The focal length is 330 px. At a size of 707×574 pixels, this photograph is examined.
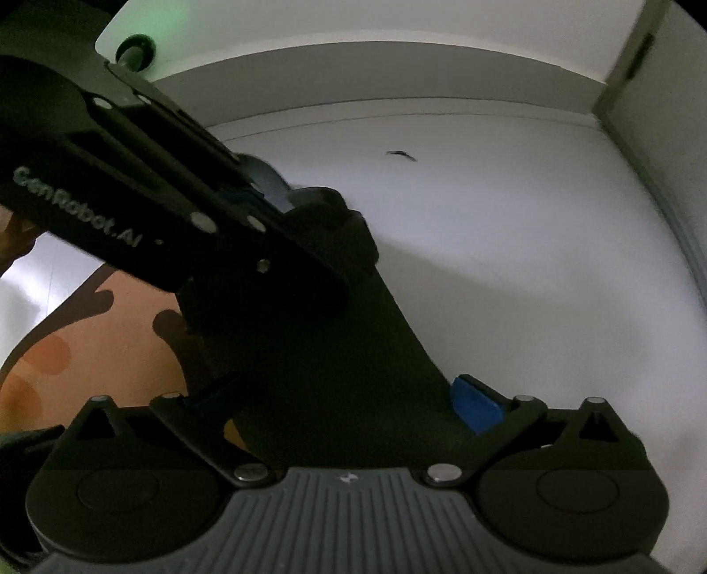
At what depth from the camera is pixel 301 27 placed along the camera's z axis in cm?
24.8

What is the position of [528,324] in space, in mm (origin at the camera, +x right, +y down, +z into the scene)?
(145, 19, 239)

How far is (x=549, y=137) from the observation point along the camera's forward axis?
34.8 centimetres

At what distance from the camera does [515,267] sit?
260mm

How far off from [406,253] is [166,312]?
0.193 m

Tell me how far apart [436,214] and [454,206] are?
0.022 metres

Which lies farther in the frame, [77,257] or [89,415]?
[77,257]

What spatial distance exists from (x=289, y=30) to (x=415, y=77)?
15.6cm

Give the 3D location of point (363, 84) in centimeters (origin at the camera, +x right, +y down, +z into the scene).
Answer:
(1.8, -24.7, 31.8)

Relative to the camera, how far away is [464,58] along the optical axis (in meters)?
0.296

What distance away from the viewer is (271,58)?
26.1 cm

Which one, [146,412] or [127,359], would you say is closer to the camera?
[146,412]

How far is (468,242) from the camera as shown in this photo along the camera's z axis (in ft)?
0.874

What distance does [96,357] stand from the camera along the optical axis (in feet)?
0.679

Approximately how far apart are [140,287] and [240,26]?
0.879 feet

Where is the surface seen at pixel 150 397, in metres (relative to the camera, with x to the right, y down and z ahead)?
(-0.142, 0.069, 0.199)

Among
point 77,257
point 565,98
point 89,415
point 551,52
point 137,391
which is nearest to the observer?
point 89,415

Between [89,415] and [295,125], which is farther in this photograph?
[295,125]

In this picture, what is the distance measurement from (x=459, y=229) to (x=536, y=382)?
143 mm

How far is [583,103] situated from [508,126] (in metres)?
0.213

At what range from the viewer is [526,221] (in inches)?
11.10

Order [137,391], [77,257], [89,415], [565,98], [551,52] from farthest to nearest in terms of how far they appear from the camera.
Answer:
[565,98] → [551,52] → [77,257] → [137,391] → [89,415]

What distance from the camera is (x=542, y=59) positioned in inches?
11.88
